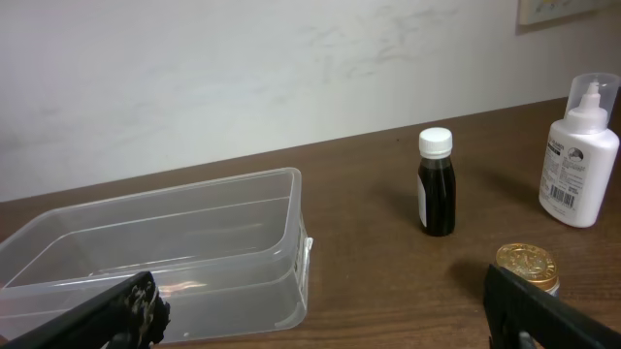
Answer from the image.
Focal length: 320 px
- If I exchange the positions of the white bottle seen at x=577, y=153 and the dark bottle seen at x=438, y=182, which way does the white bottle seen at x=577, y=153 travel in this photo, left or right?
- Left.
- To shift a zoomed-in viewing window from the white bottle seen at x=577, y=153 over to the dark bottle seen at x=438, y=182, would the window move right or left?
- Left.
